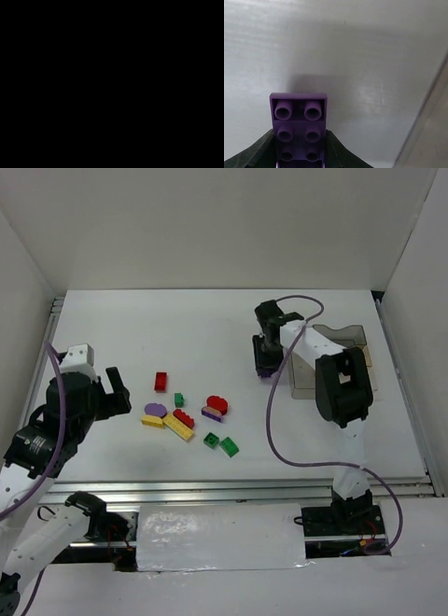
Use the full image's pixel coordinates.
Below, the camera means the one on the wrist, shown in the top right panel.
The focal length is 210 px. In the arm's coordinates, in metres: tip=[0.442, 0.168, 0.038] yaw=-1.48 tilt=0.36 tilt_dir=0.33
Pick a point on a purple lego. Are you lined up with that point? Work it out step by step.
Purple lego: pixel (299, 131)
Where the gripper would land: (300, 134)
Gap right in the image ≈ 0.002 m
Gap up in the image ≈ 0.015 m
Image right, in the arm's axes = (cos(yaw), sin(yaw)) = (cos(-1.48), sin(-1.48)) = (0.091, -0.996)
Image up, in the arm's axes = (-sin(yaw), cos(yaw)) = (0.996, 0.091)
Move = gap right × image right + gap up × image up = 0.002 × (0.091, -0.996) + 0.015 × (0.996, 0.091) = (0.015, -0.001) m
Goal = tip + move = (0.442, 0.168) + (0.015, -0.001) = (0.457, 0.167) m
Distance to move = √(0.015² + (-0.001)²) = 0.015 m
Lined up (within 0.02 m)? 0.015 < 0.02, so yes
